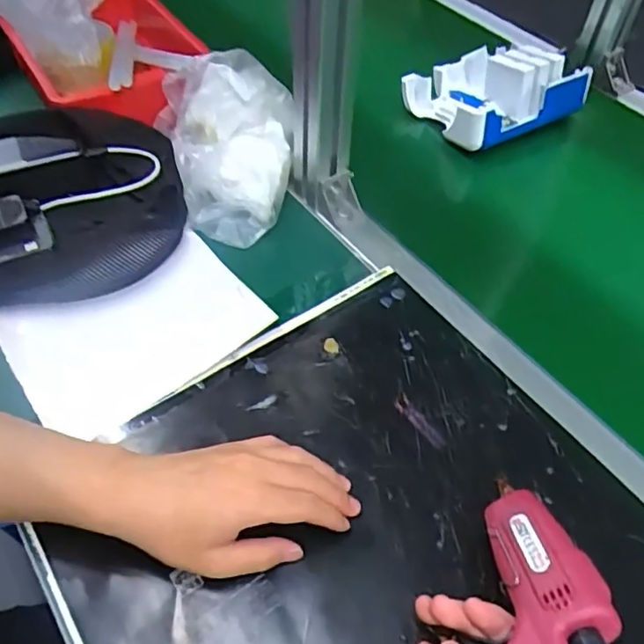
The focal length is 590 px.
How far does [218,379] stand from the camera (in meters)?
0.484

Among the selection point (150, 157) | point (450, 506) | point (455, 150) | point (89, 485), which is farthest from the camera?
point (455, 150)

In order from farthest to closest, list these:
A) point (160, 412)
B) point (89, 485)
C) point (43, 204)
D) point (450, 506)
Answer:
point (43, 204), point (160, 412), point (450, 506), point (89, 485)

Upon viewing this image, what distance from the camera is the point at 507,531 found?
0.356 meters

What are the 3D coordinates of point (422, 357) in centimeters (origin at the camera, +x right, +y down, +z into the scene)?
(8.3, 2.9, 49.1)

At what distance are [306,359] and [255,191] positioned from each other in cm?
18.4

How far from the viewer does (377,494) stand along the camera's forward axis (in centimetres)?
42.8

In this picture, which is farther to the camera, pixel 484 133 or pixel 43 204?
pixel 484 133

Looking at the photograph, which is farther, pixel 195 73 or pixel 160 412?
pixel 195 73

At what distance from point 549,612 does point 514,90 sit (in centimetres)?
60.7

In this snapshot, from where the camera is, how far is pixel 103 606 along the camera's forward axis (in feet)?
1.240

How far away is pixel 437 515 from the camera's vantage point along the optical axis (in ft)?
1.370

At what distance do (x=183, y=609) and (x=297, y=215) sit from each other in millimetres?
373

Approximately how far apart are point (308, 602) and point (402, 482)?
0.107 meters

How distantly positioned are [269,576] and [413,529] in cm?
10.4

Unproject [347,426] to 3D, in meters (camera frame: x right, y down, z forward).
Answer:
(0.019, 0.080, 0.456)

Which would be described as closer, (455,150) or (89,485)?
(89,485)

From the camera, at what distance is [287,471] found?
0.386m

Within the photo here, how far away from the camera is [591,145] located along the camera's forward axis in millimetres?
671

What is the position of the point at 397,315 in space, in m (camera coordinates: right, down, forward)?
(0.066, -0.006, 0.522)

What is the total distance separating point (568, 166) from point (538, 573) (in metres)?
0.499

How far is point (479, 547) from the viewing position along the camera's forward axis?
0.406 m

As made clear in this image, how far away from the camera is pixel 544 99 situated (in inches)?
26.63
